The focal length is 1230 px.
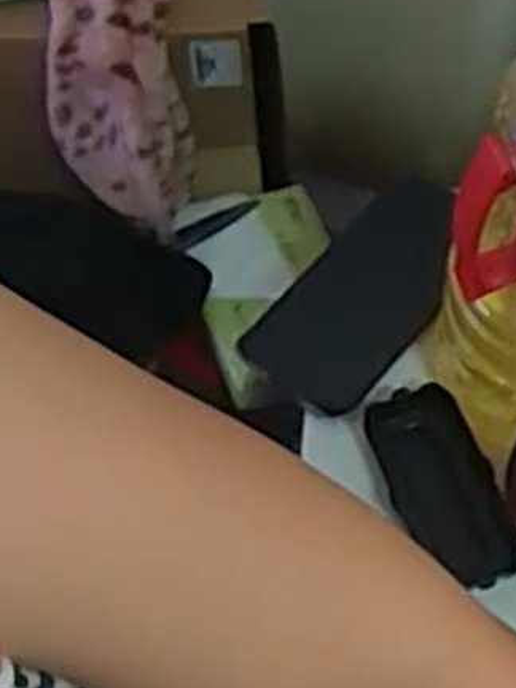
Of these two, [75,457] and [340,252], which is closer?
[75,457]

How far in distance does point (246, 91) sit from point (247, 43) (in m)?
0.047

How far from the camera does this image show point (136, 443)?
0.334 m

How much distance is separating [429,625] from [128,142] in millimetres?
446

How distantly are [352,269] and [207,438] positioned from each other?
344 millimetres

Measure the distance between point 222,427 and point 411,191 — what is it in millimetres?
367

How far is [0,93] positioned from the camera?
0.777 m

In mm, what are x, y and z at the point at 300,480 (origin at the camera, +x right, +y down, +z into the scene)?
(13, 42, 386)

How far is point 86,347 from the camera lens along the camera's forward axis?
345 millimetres

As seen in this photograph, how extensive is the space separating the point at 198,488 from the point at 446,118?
2.071 ft

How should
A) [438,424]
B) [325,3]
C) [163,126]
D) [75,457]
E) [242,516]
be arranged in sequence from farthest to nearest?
[325,3] > [163,126] > [438,424] > [242,516] > [75,457]

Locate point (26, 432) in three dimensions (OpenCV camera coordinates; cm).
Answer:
(-5.5, 2.1, 30.5)

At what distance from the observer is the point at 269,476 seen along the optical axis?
374 mm

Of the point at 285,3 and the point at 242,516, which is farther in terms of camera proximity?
the point at 285,3

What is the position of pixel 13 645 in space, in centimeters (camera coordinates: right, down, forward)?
(-6.3, 7.8, 33.2)

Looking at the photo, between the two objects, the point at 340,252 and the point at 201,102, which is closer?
the point at 340,252

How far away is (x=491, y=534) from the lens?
66.8 centimetres

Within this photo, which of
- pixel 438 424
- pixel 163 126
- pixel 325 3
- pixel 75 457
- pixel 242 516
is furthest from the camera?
pixel 325 3

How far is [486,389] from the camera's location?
662mm

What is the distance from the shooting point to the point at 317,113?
3.097 ft

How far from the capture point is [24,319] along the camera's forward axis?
13.02 inches

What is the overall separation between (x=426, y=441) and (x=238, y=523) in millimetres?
322

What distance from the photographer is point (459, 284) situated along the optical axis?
0.588 m
